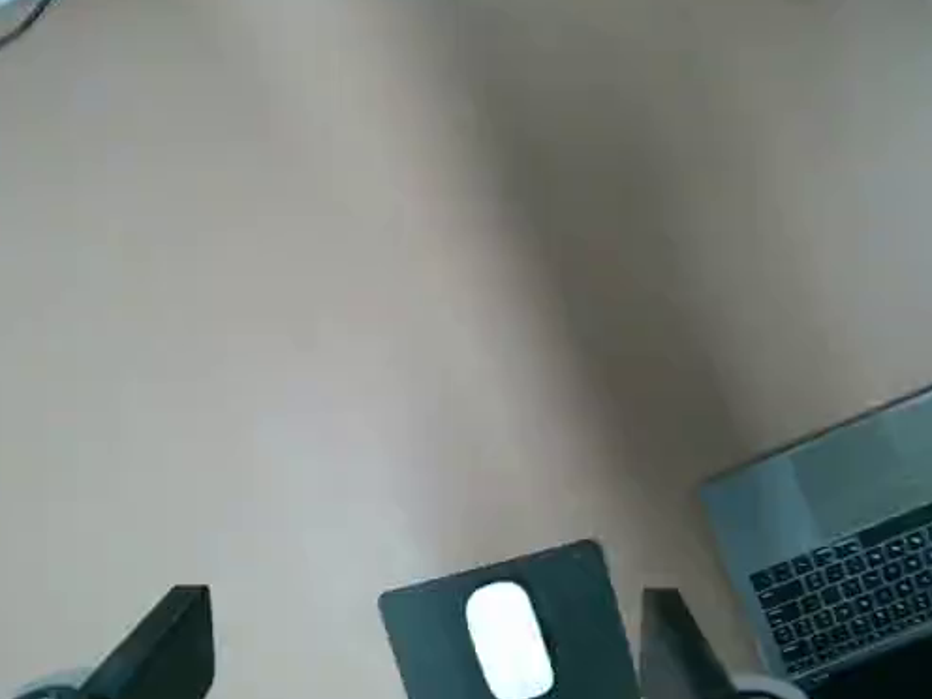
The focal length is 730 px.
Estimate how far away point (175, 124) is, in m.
0.62
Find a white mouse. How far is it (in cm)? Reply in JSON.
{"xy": [506, 637], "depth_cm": 65.4}
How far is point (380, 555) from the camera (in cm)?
65.4
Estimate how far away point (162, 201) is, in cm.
62.9
